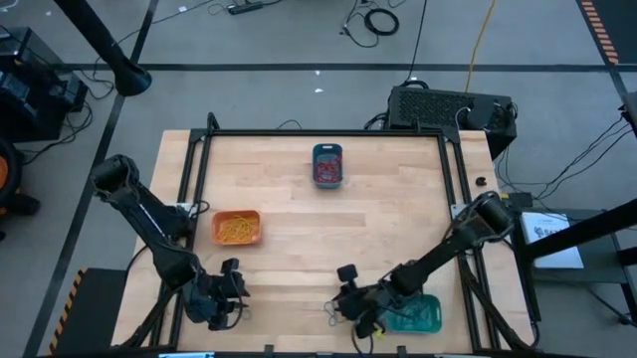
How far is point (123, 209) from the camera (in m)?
0.660
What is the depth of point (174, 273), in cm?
70.0
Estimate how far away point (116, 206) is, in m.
0.654
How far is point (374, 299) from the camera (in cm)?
71.2
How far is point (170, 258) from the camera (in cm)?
69.6
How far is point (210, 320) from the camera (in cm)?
77.7
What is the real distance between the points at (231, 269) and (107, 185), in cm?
34.0
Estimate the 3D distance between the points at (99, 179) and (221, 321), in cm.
42.5
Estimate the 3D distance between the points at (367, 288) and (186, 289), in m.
0.433
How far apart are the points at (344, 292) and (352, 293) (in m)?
0.053
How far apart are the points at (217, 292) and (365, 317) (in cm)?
35.8
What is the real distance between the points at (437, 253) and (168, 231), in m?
0.718
